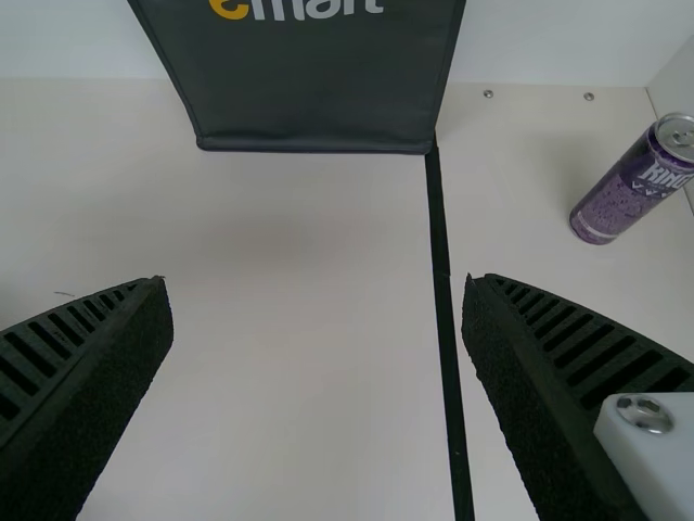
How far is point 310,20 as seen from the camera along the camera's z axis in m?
0.376

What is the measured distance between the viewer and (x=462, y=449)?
0.397 m

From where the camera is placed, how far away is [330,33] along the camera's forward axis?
0.390 m

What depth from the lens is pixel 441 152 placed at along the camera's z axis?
0.544m

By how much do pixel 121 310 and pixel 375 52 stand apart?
0.392m

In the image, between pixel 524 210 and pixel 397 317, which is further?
pixel 524 210

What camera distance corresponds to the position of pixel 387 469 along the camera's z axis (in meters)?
0.389

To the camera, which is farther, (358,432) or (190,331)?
(190,331)

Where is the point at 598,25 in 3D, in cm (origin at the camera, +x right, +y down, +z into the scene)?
(31.0, -29.0, 52.2)

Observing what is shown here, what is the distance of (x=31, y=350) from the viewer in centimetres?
8.0

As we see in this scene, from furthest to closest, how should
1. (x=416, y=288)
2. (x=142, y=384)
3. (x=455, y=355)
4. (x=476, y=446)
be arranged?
(x=416, y=288), (x=455, y=355), (x=476, y=446), (x=142, y=384)

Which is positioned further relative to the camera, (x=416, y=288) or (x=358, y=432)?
(x=416, y=288)

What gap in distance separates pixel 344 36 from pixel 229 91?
0.472 feet

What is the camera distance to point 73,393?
0.072 meters

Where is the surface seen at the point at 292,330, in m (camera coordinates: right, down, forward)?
(-0.058, 0.073, 0.442)

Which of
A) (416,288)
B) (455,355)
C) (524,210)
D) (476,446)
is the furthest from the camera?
(524,210)

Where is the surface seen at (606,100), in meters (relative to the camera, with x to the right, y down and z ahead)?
(0.363, -0.224, 0.591)

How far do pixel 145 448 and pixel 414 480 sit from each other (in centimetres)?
25.0

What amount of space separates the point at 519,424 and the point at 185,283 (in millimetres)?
435

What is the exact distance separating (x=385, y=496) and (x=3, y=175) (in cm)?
57.4

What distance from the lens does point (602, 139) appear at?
560 millimetres

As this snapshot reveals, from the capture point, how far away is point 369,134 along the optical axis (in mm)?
524

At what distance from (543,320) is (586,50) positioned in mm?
608
